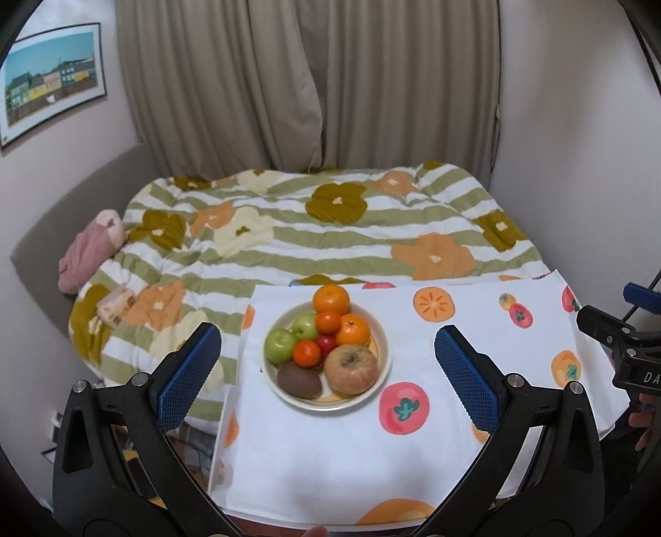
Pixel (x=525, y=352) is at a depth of 0.329 meters.
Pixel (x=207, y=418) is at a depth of 0.534 meters.
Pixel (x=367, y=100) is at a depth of 1.116 meters.
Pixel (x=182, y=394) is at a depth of 0.072 meters.
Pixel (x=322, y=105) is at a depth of 1.109 meters.
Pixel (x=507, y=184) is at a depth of 1.131 meters.
